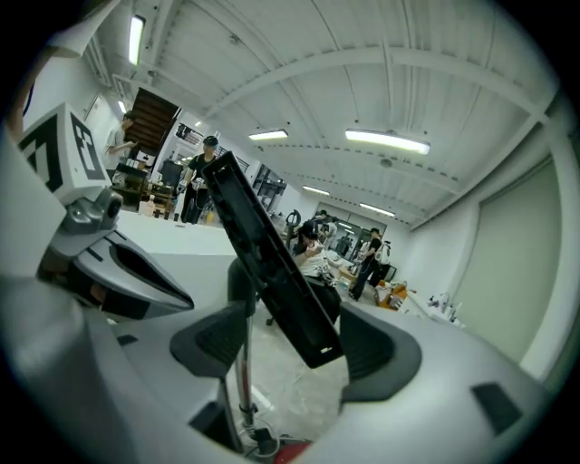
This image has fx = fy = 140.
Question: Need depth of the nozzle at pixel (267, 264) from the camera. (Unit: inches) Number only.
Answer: 5.2

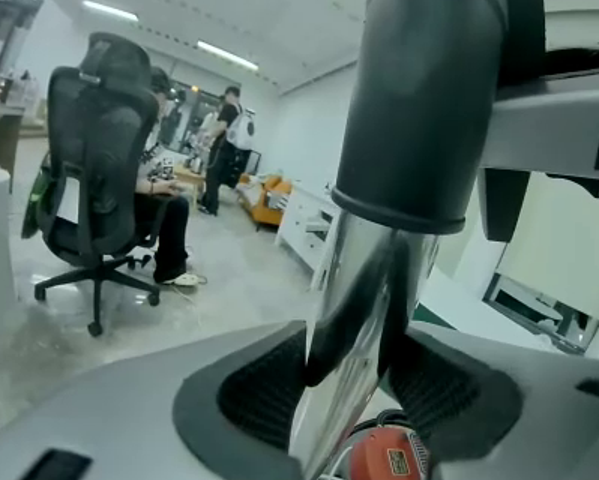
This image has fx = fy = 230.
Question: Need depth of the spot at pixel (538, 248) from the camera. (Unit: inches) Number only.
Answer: 37.7

